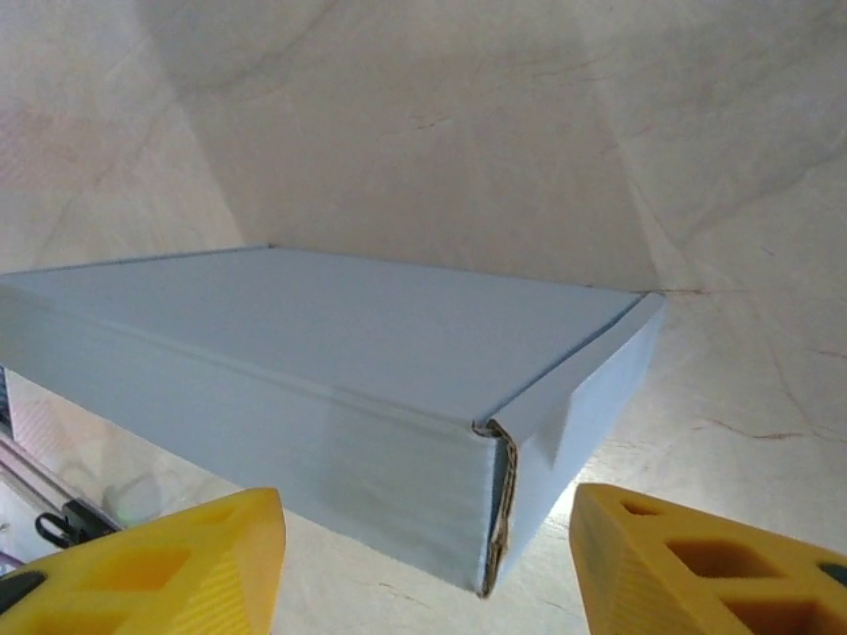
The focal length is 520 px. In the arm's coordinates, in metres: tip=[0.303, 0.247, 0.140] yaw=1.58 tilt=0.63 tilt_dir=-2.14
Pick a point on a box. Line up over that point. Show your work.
Box: pixel (421, 406)
Going straight down, the gripper lands at: (425, 515)
Offset right in the image ≈ 0.002 m
Offset up in the image ≈ 0.022 m
Image right, in the arm's axes = (cos(yaw), sin(yaw)) = (cos(1.58), sin(1.58)) = (-0.009, 1.000)
Image up, in the arm's axes = (-sin(yaw), cos(yaw)) = (-1.000, -0.009)
Move = offset right × image right + offset up × image up = 0.002 × (-0.009, 1.000) + 0.022 × (-1.000, -0.009) = (-0.022, 0.002) m
New position = tip + move = (0.303, 0.247) + (-0.022, 0.002) = (0.281, 0.249) m
Length of the move = √((-0.022)² + 0.002²) = 0.022 m
Lined up already (within 0.02 m)? 0.022 ≥ 0.02, so no
